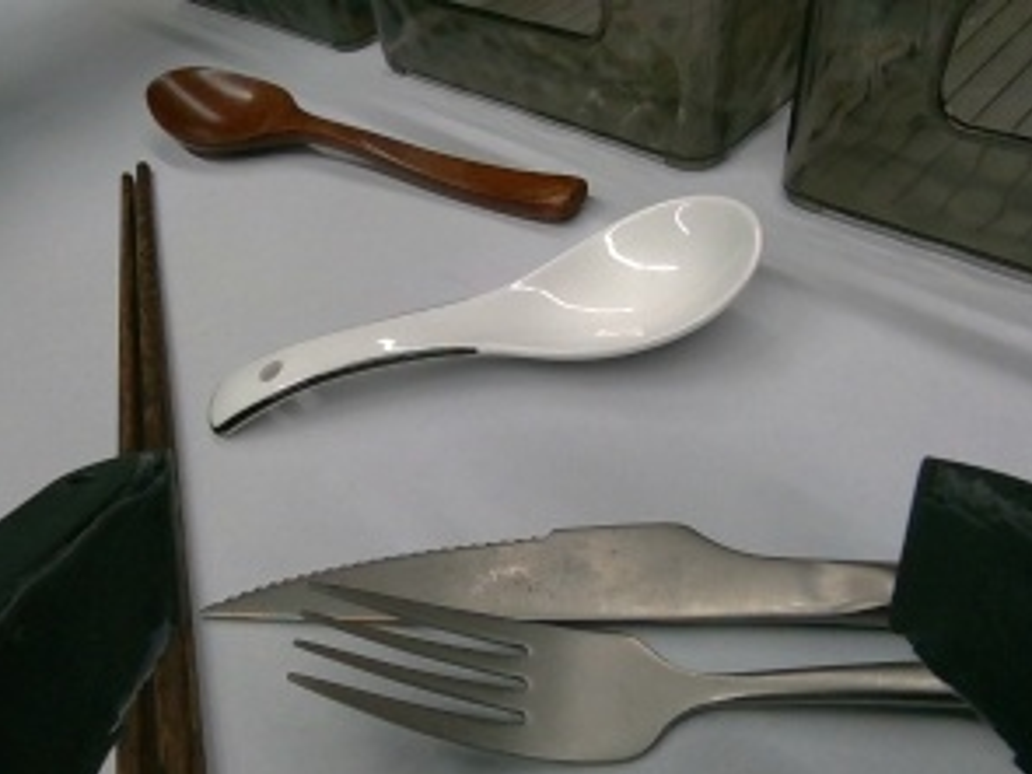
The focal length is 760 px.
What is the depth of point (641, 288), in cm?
17.5
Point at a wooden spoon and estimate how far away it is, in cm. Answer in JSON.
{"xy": [225, 113], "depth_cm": 26.5}
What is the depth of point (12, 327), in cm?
23.3
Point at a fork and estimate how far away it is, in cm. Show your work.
Pixel: (585, 695)
Edges: (620, 759), (636, 638)
Size in the image = sqrt((636 - 620)^2 + (759 - 638)^2) = 122 px
Real size ≈ 2.0 cm
Distance from the camera = focal length * real size / size in the image = 760 * 2.0 / 122 = 12.5 cm
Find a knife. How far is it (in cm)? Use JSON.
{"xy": [603, 572], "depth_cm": 14.1}
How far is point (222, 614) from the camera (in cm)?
15.2
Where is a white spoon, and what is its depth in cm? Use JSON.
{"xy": [655, 271], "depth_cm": 17.6}
